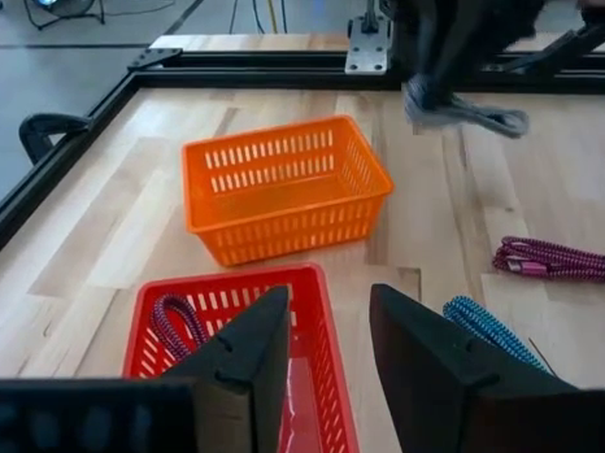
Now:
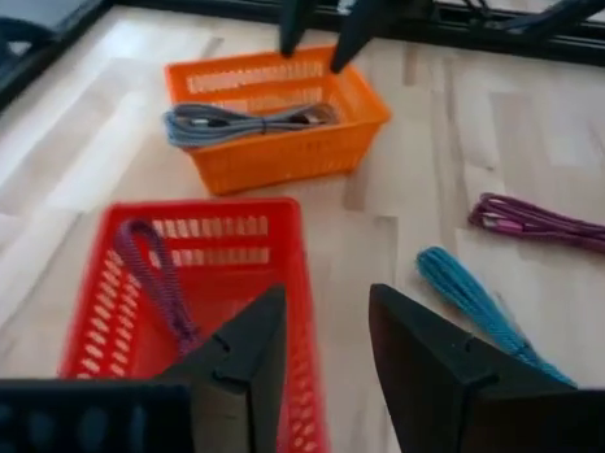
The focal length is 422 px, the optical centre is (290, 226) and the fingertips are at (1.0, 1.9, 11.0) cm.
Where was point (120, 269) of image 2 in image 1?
[156, 345]
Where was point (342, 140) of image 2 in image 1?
[354, 210]
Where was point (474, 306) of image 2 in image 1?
[500, 346]
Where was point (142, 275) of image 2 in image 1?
[178, 350]
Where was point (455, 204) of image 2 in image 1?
[478, 250]
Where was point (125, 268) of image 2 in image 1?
[161, 343]
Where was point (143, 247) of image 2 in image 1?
[177, 322]
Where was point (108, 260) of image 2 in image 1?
[146, 338]
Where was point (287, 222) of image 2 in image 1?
[311, 286]
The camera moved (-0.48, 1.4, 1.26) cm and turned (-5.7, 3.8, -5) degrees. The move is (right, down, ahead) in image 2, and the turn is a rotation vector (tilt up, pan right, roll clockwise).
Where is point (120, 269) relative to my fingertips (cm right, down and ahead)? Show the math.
In image 1: (156, 345)
Lens distortion: small
Without the rotation = (156, 345) rotated by (5.7, -3.8, 5) degrees = (120, 290)
Shift in y = 290 − 269 = 21 px
Pixels from centre = 290 − 226 = 64 px
Depth = (focal length × move down − pixels from centre × move ahead) ÷ shift = (422 × 1.4 − 64 × 1.26) ÷ 21 = (590.8 − 80.64) ÷ 21 = 510.16 ÷ 21 = 24.3 cm
Right of the camera = (x − centre x) × depth ÷ focal length = (120 − 290) × 24.3 ÷ 422 = -9.8 cm
Down from the camera = (y − centre y) × depth ÷ focal length = (269 − 226) × 24.3 ÷ 422 = 2.5 cm
From the fingertips = (right, down, depth) − fingertips = (-9.8, 2.5, 24.3) − (1.0, 1.9, 11.0) = (-10.8, 0.6, 13.3) cm
Between the fingers? no
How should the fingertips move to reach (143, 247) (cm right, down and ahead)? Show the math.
In image 1: (177, 322)
Lens distortion: small
Without the rotation = (177, 322) rotated by (5.7, -3.8, 5) degrees = (142, 269)
Shift in y = 269 − 247 = 22 px
Pixels from centre = 269 − 226 = 43 px
Depth = (focal length × move down − pixels from centre × move ahead) ÷ shift = (422 × 1.4 − 43 × 1.26) ÷ 22 = (590.8 − 54.18) ÷ 22 = 536.62 ÷ 22 = 24.4 cm
Right of the camera = (x − centre x) × depth ÷ focal length = (143 − 290) × 24.4 ÷ 422 = -8.5 cm
Down from the camera = (y − centre y) × depth ÷ focal length = (247 − 226) × 24.4 ÷ 422 = 1.2 cm
From the fingertips = (right, down, depth) − fingertips = (-8.5, 1.2, 24.4) − (1.0, 1.9, 11.0) = (-9.5, -0.7, 13.4) cm
Between the fingers? no
